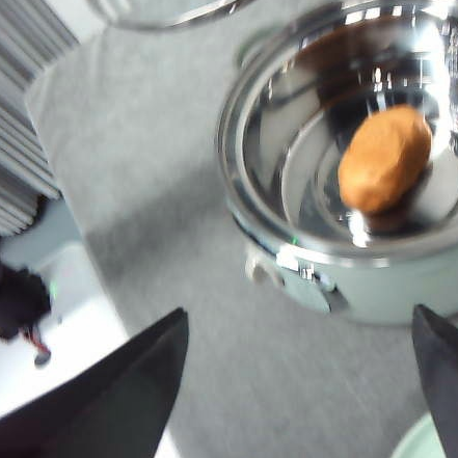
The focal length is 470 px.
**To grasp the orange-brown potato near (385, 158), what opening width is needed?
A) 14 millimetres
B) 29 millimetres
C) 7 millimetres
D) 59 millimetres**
D) 59 millimetres

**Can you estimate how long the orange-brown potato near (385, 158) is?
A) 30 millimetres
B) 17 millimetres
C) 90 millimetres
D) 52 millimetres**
C) 90 millimetres

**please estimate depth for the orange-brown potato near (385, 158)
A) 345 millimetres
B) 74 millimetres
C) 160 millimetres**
A) 345 millimetres

